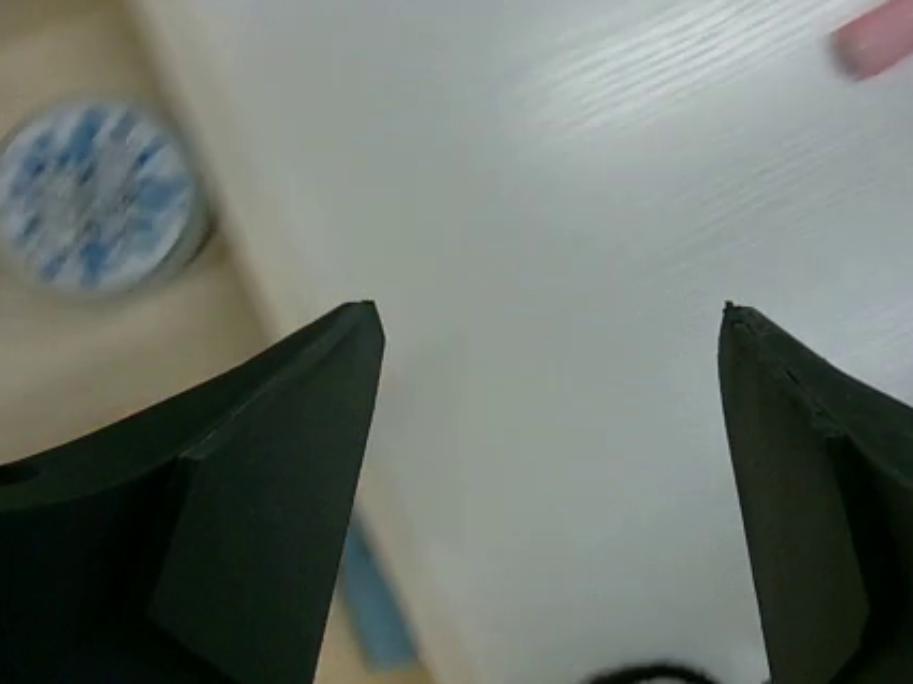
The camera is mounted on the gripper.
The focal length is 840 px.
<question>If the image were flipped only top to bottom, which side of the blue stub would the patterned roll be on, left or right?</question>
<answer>Left</answer>
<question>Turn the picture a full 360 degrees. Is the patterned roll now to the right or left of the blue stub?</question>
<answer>Left</answer>
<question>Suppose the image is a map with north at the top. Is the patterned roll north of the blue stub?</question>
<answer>Yes</answer>
